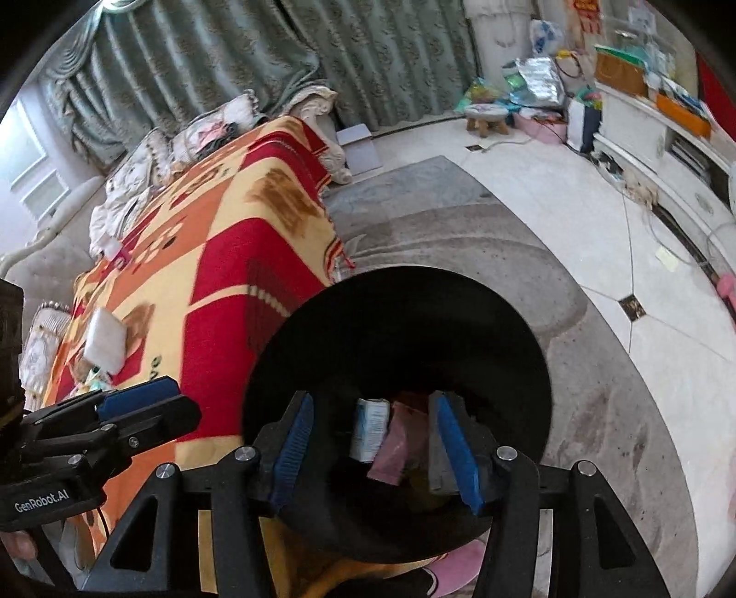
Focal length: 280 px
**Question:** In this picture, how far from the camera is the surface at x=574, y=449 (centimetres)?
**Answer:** About 45.3 centimetres.

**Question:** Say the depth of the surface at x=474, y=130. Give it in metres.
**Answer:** About 1.330 metres.

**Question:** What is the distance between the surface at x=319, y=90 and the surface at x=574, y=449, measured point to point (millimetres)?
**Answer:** About 1502 millimetres.

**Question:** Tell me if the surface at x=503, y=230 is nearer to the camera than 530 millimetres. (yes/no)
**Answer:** No.

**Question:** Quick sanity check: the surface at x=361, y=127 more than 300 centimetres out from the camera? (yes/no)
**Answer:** No.

